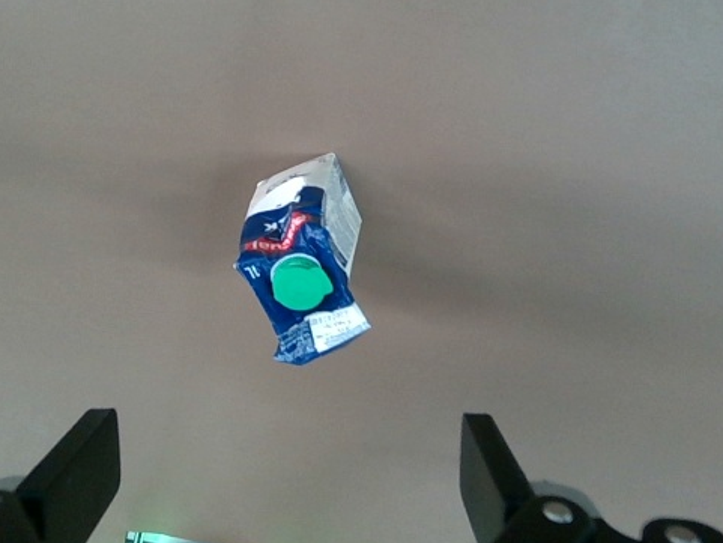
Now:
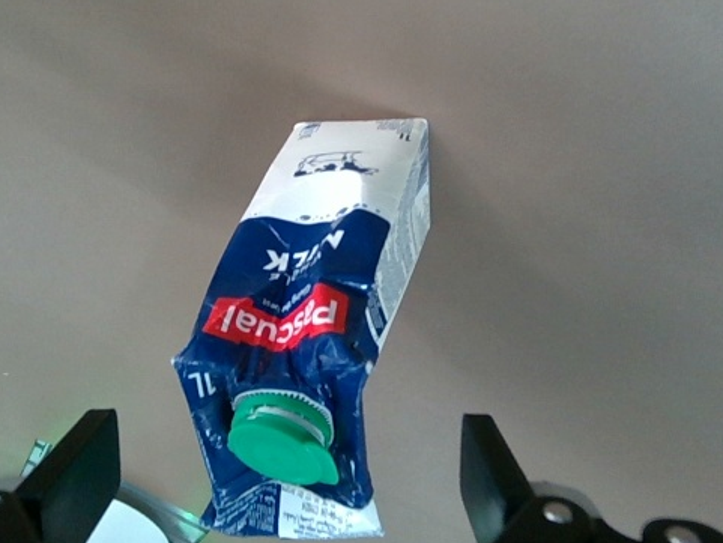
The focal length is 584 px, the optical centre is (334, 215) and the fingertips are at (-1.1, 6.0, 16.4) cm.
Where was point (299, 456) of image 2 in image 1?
[309, 280]
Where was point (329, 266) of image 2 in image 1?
[297, 208]
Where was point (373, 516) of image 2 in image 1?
[359, 311]
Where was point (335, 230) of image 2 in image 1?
[296, 198]
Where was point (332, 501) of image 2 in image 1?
[337, 309]
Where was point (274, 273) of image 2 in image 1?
[271, 230]
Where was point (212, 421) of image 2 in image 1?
[263, 290]
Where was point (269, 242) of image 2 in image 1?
[264, 221]
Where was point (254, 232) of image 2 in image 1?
[254, 220]
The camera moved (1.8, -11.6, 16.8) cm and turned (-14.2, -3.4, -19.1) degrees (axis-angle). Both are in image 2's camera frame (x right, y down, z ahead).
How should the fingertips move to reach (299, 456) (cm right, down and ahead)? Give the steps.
In image 1: (309, 280)
Lens distortion: small
Without the rotation = (309, 280) rotated by (14.2, 3.4, 19.1) degrees = (347, 131)
Parallax in y = 131 - 456 = -325 px
Pixels from centre = 131 - 215 = -84 px
Depth = (focal length * move down - pixels from centre * move ahead) / parallax = (584 * (-11.6) - (-84) * 16.8) / (-325) = (-6774.4 - (-1411.2)) / (-325) = -5363.2 / (-325) = 16.5 cm
Right of the camera = (x - centre x) * depth / focal length = (299 - 334) * 16.5 / 584 = -1.0 cm
Down from the camera = (y - centre y) * depth / focal length = (456 - 215) * 16.5 / 584 = 6.8 cm
Offset = (right, down, depth) - fingertips = (-1.0, 6.8, 16.5) - (-1.1, 6.0, 16.4) = (0.1, 0.8, 0.1) cm
If I closed now, would that point be between the fingertips? yes
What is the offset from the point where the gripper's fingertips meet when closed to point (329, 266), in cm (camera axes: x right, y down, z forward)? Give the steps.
In image 1: (297, 208)
Lens distortion: small
Without the rotation = (297, 208) rotated by (14.2, 3.4, 19.1) degrees = (360, 56)
Parallax in y = 56 - 266 = -210 px
Pixels from centre = 56 - 215 = -159 px
Depth = (focal length * move down - pixels from centre * move ahead) / parallax = (584 * (-11.6) - (-159) * 16.8) / (-210) = (-6774.4 - (-2671.2)) / (-210) = -4103.2 / (-210) = 19.5 cm
Right of the camera = (x - centre x) * depth / focal length = (329 - 334) * 19.5 / 584 = -0.2 cm
Down from the camera = (y - centre y) * depth / focal length = (266 - 215) * 19.5 / 584 = 1.7 cm
Offset = (right, down, depth) - fingertips = (-0.2, 1.7, 19.5) - (-1.1, 6.0, 16.4) = (0.9, -4.3, 3.1) cm
If I closed now, would that point be between the fingertips? no
